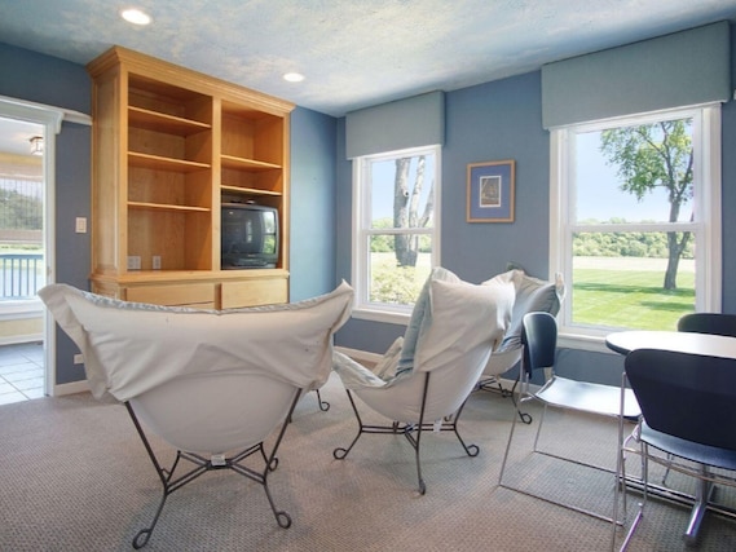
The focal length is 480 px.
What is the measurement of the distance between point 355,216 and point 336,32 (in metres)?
2.10

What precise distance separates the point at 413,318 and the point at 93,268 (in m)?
2.77

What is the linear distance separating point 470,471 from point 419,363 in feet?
2.37

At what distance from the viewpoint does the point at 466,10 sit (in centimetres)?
276

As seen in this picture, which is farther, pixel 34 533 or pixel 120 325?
pixel 34 533

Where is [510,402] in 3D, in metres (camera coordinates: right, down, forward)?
(1.05, 0.93, 3.51)

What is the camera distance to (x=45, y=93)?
347 centimetres

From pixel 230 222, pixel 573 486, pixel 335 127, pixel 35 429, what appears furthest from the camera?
pixel 335 127

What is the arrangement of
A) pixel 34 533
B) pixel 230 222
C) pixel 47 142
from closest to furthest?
pixel 34 533
pixel 47 142
pixel 230 222

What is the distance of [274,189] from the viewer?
465 centimetres

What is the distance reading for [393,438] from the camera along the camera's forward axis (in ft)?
9.11

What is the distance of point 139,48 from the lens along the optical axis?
336cm

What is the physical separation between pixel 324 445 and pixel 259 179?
9.72 ft

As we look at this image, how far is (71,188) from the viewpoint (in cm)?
357

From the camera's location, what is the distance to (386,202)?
4831mm

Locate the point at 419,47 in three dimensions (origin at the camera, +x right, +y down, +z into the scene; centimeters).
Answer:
(35, -156, 328)

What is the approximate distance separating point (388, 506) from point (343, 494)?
0.22 m

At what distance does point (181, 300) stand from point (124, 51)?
1811 mm

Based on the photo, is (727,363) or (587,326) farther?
(587,326)

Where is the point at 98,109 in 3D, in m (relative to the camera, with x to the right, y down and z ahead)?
(-2.03, -1.26, 3.65)

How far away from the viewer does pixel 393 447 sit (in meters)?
2.65

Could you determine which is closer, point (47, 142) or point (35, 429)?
point (35, 429)

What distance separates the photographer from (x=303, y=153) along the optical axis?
4764 millimetres
